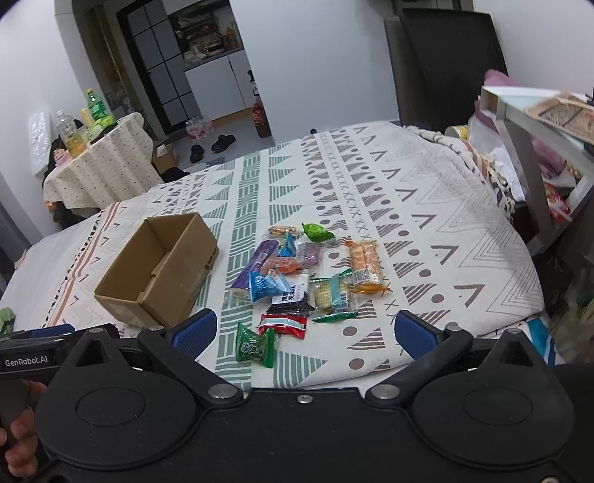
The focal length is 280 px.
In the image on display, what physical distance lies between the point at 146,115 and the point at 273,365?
367.5 centimetres

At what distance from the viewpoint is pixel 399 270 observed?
38.2 centimetres

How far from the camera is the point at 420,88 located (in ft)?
2.22

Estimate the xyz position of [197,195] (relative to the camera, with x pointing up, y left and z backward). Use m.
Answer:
(0.137, 0.301, -0.734)

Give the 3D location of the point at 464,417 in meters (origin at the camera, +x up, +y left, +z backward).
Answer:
(-0.036, -0.033, -0.042)

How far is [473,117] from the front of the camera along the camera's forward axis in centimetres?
56.5

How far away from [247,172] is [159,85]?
308.1 cm

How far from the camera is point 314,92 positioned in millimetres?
1527

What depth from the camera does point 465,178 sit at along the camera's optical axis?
444mm

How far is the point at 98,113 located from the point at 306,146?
1.02 metres

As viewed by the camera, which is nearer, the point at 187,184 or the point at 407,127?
the point at 407,127

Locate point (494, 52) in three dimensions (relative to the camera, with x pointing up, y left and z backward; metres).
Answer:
(0.627, -0.622, -0.575)

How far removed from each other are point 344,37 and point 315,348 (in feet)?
5.43

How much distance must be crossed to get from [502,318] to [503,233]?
153mm

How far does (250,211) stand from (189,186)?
12.62 inches

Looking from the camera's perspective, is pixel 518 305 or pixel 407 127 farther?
pixel 407 127

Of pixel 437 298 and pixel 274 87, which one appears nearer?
pixel 437 298

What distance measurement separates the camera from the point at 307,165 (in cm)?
67.3

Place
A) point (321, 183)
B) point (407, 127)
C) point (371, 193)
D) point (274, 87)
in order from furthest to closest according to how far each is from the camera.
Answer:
1. point (274, 87)
2. point (407, 127)
3. point (321, 183)
4. point (371, 193)

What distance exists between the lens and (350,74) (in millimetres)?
1450

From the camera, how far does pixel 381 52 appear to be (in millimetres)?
1347

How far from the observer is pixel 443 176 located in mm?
478

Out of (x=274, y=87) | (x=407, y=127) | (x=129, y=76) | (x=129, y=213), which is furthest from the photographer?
(x=129, y=76)
